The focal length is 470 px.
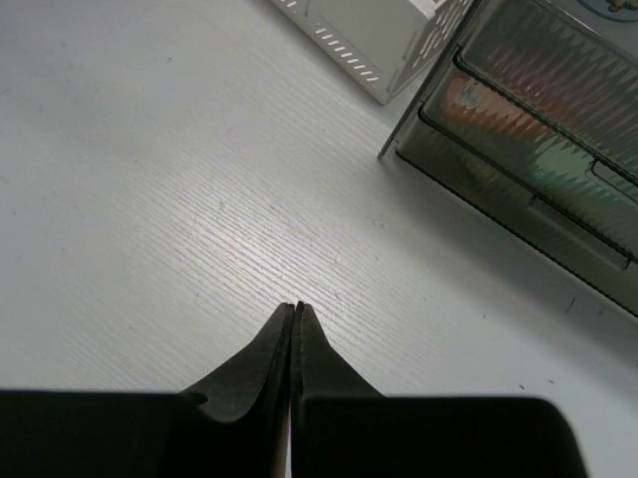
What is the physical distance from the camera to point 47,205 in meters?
0.288

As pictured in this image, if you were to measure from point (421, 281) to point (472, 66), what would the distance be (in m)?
0.139

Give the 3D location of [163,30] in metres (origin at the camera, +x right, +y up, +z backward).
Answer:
(-0.110, 0.148, -0.333)

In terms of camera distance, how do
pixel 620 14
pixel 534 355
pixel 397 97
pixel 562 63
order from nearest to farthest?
pixel 562 63 → pixel 620 14 → pixel 534 355 → pixel 397 97

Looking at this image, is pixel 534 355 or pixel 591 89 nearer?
pixel 591 89

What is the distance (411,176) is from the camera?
12.96 inches

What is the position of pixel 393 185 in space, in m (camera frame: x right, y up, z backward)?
(0.052, 0.037, -0.326)

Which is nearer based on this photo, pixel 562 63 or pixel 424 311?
pixel 562 63

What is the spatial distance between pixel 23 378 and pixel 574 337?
13.81 inches

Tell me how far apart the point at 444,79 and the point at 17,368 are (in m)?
0.286

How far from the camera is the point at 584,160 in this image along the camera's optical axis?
235 millimetres

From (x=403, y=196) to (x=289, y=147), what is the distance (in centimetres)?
8.6

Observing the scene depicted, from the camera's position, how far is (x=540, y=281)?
32.2 cm

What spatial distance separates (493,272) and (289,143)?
0.166 meters

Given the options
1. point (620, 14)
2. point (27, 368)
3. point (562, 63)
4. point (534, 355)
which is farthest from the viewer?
point (534, 355)

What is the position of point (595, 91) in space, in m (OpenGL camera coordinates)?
(0.119, 0.063, -0.201)

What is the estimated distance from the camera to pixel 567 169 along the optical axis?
246 mm

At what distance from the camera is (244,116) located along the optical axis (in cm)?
32.4

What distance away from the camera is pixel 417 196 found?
326mm

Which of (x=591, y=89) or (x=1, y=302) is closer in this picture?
(x=591, y=89)

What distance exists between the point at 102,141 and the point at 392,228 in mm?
201

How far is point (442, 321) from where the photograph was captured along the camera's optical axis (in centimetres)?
30.4

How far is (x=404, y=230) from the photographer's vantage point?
31.8 centimetres
